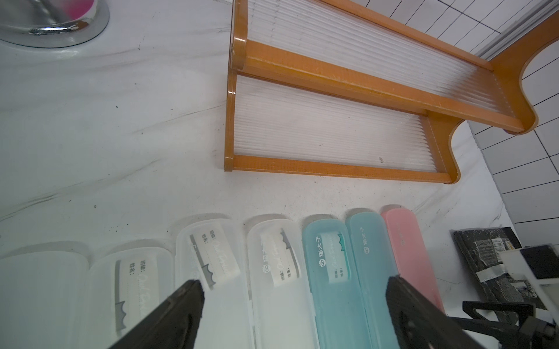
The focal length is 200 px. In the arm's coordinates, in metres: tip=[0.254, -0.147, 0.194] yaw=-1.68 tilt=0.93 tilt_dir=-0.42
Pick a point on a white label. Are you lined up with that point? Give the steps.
White label: pixel (278, 256)
Going straight down, the gripper lands at: (234, 272)
Offset right in the picture ≈ 0.058 m
Offset up in the picture ≈ 0.017 m
Picture right, in the arm's axes = (cos(yaw), sin(yaw)) = (cos(-1.68), sin(-1.68)) = (-0.109, -0.994)
Picture up, in the arm's axes = (-sin(yaw), cos(yaw)) = (0.994, -0.109)
Move = offset right × picture right + offset up × picture up = 0.058 × (-0.109, -0.994) + 0.017 × (0.994, -0.109) = (0.011, -0.060) m
Target = tip + move = (0.254, -0.147) + (0.011, -0.060) = (0.265, -0.207) m
Distance to move = √(0.011² + (-0.060)²) = 0.061 m
Lined up (within 0.02 m)? 0.061 ≥ 0.02, so no
